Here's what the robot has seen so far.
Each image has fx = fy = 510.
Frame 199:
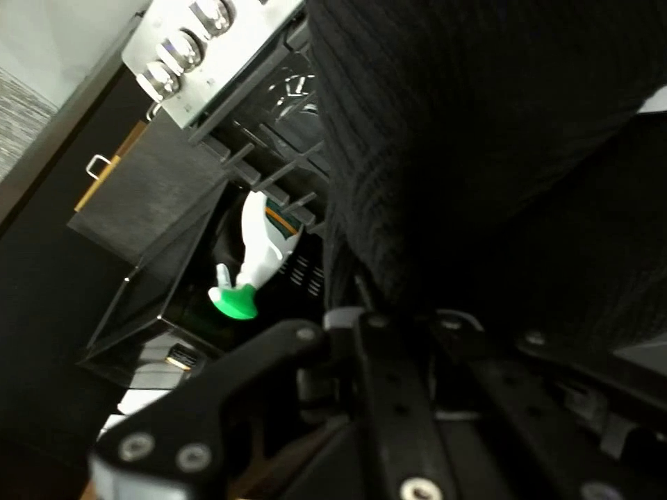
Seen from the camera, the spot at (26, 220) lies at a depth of 111.0 centimetres.
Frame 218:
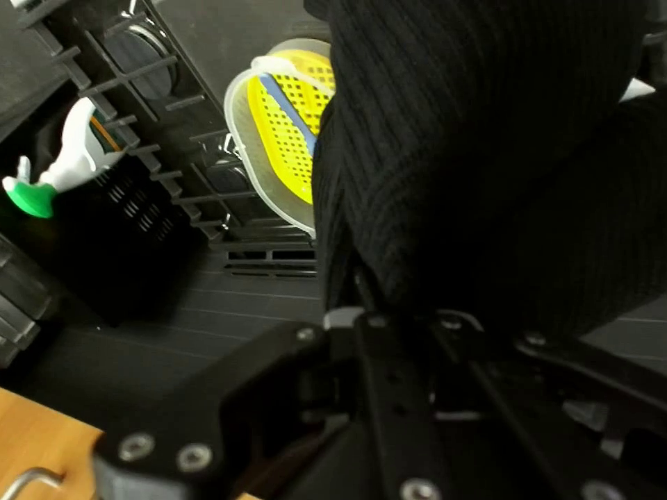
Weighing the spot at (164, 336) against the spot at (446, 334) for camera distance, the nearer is the spot at (446, 334).
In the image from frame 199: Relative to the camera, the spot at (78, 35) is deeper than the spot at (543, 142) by 146.0 centimetres.
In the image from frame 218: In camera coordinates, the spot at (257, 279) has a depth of 98.9 centimetres.
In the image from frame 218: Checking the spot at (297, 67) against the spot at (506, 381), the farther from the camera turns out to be the spot at (297, 67).
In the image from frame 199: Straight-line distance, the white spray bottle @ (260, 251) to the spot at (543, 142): 64.2 centimetres.
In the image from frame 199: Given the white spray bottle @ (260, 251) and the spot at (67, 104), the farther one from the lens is the spot at (67, 104).
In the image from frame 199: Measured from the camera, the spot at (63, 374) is 108.1 centimetres away.
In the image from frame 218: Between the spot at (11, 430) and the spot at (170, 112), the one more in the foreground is the spot at (11, 430).
